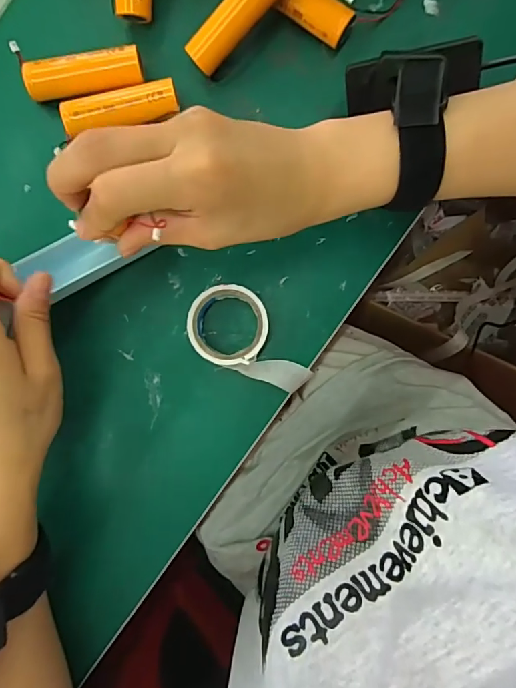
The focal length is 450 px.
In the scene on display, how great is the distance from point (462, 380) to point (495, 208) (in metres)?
0.648

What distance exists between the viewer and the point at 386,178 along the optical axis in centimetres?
22.0

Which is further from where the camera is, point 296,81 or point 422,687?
point 296,81

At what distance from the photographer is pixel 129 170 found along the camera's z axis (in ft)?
0.572

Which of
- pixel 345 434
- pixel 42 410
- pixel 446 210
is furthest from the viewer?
pixel 446 210

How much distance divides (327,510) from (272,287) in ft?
0.480

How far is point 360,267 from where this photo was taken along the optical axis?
0.300m

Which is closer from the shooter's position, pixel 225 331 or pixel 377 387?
pixel 225 331

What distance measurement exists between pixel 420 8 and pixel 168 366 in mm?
285

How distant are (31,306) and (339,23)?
0.246 meters

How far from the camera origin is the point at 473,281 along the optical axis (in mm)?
836

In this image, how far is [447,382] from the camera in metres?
0.483

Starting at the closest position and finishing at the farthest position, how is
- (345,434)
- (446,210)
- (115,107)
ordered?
(115,107) < (345,434) < (446,210)

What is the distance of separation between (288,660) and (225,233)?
0.699 ft

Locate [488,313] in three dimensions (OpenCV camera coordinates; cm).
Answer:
(41.1, -5.4, 81.7)

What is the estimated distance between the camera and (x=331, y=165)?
0.211 m

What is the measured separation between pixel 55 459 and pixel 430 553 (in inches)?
9.11

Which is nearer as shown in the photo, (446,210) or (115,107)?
(115,107)

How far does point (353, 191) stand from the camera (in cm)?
22.1

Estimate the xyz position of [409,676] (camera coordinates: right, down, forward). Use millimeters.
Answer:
(63, 139, 191)

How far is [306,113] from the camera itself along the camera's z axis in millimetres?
299

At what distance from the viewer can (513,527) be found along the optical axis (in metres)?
0.192

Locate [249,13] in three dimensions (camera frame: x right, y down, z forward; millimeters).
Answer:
(-5, -197, 269)
